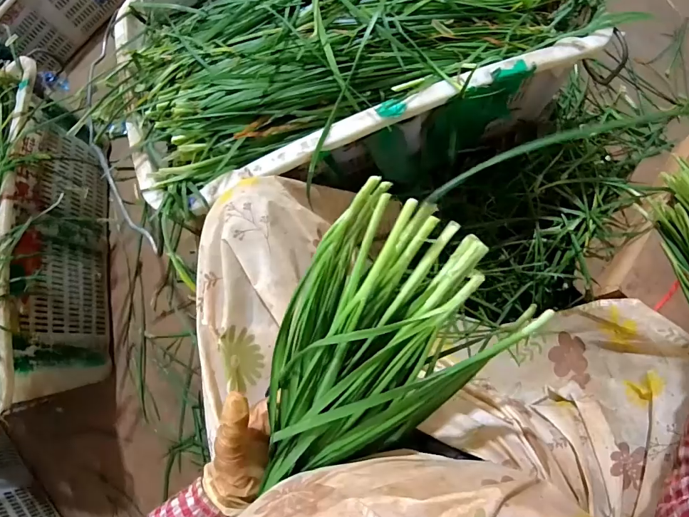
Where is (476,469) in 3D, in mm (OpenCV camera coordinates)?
(90, 146, 269)

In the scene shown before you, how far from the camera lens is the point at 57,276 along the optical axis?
71.8 cm

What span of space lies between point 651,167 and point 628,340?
372mm

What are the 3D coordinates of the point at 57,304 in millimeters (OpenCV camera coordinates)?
(-554, 70, 706)

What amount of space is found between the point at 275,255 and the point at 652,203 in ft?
1.611

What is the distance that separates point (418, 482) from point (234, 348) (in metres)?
0.243

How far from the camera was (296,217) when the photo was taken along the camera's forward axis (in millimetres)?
435

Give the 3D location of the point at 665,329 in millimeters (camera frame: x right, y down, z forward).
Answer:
(387, 77, 421)

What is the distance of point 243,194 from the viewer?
433mm

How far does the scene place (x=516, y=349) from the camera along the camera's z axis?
0.625 m

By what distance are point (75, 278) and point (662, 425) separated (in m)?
0.985

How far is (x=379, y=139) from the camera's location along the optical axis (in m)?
0.573

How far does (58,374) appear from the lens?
0.672m

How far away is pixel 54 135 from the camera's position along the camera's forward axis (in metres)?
0.729

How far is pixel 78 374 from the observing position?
2.441 feet

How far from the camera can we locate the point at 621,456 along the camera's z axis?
1.183ft
